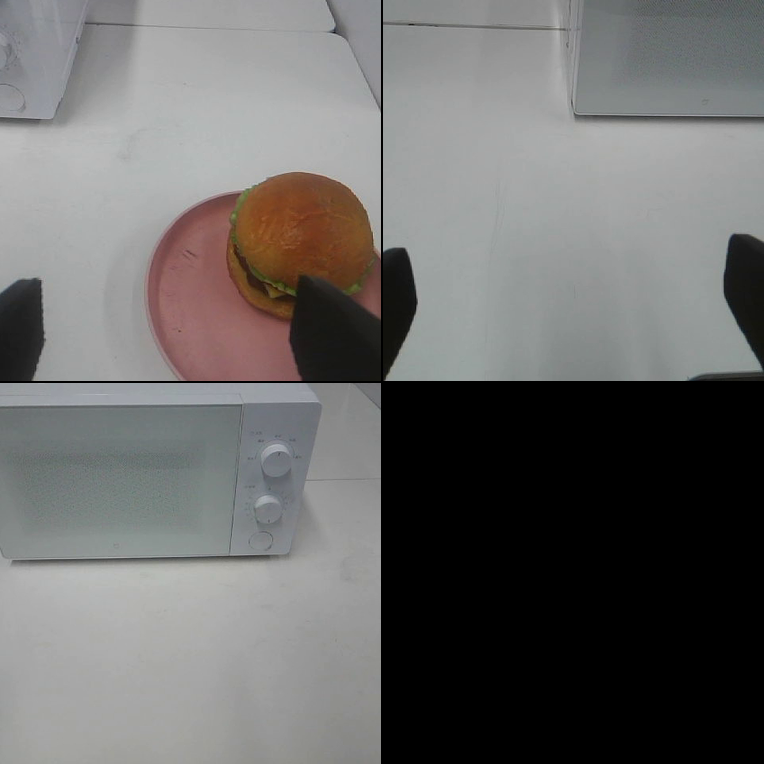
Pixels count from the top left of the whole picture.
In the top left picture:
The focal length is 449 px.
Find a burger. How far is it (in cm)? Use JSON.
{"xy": [303, 241], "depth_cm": 30.9}
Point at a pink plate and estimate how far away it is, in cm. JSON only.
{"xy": [195, 310], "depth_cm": 36.5}
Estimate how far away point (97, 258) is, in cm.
39.6
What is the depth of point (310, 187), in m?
0.33
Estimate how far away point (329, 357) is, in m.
0.10
